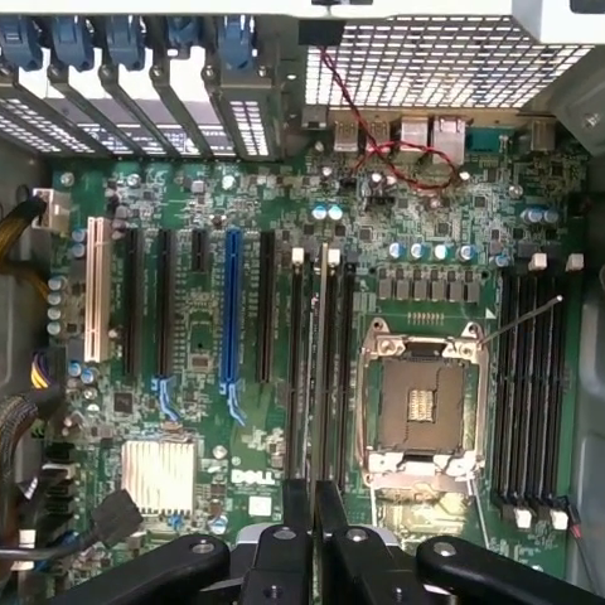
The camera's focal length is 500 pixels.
To reach the motherboard @ (194, 214), does the processor socket need to go left or right, judging by the image?
=> left
Which way, up or down in the image, would the motherboard @ (194, 214) have to slide to end up at the processor socket?
=> down
Is the width of the processor socket smaller than 20 cm? Answer yes or no.
=> yes
